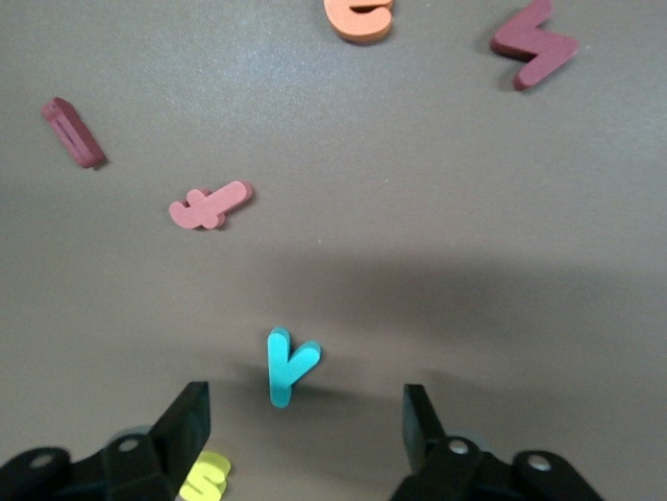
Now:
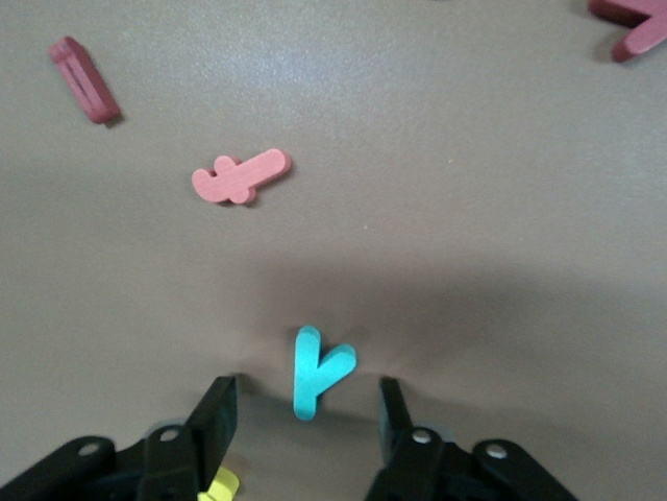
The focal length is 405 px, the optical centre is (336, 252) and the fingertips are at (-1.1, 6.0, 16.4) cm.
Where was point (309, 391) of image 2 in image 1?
[283, 382]
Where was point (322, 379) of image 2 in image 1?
[293, 371]
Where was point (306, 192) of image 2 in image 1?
[268, 214]
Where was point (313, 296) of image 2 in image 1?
[280, 302]
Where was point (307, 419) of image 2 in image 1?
[283, 405]
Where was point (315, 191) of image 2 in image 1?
[275, 213]
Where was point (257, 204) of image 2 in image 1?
[227, 226]
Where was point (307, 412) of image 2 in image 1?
[283, 400]
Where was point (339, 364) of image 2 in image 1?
[306, 358]
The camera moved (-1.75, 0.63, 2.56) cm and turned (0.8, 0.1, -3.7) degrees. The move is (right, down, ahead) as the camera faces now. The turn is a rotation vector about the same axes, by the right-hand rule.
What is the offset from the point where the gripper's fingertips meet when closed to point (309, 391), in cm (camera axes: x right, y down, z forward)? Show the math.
In image 1: (283, 382)
Lens distortion: small
Corrected for the turn = (283, 382) rotated by (-0.8, -0.1, 3.7) degrees = (274, 385)
Disparity in x = 274 − 309 = -35 px
Pixels from centre = 274 − 336 = -62 px
Depth = (focal length × move right − pixels from centre × move ahead) / disparity = (405 × (-1.75) − (-62) × 2.56) / (-35) = (-708.75 − (-158.72)) / (-35) = -550.03 / (-35) = 15.7 cm
Right of the camera = (x − centre x) × depth / focal length = (309 − 336) × 15.7 / 405 = -1.0 cm
Down from the camera = (y − centre y) × depth / focal length = (391 − 252) × 15.7 / 405 = 5.4 cm
Offset = (right, down, depth) − fingertips = (-1.0, 5.4, 15.7) − (-1.1, 6.0, 16.4) = (0.1, -0.6, -0.7) cm
Between the fingers? yes
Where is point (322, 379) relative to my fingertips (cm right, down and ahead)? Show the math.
In image 1: (293, 371)
Lens distortion: small
Corrected for the turn = (293, 371) rotated by (-0.8, -0.1, 3.7) degrees = (284, 374)
Disparity in x = 284 − 322 = -38 px
Pixels from centre = 284 − 336 = -52 px
Depth = (focal length × move right − pixels from centre × move ahead) / disparity = (405 × (-1.75) − (-52) × 2.56) / (-38) = (-708.75 − (-133.12)) / (-38) = -575.63 / (-38) = 15.1 cm
Right of the camera = (x − centre x) × depth / focal length = (322 − 336) × 15.1 / 405 = -0.5 cm
Down from the camera = (y − centre y) × depth / focal length = (379 − 252) × 15.1 / 405 = 4.7 cm
Offset = (right, down, depth) − fingertips = (-0.5, 4.7, 15.1) − (-1.1, 6.0, 16.4) = (0.6, -1.3, -1.3) cm
Between the fingers? maybe
